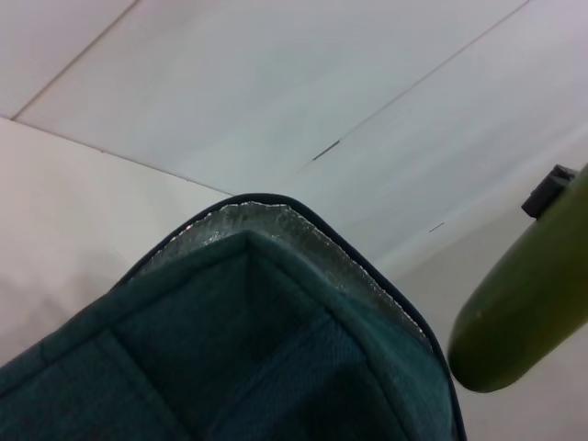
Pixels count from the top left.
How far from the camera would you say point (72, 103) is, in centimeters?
approx. 44.8 cm
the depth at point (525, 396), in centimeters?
approx. 153.7 cm
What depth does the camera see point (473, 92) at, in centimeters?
approx. 77.3 cm
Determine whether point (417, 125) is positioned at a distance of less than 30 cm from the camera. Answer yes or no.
no
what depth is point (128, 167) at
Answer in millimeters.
approx. 543 mm
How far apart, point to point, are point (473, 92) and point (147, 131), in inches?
approx. 18.4 in
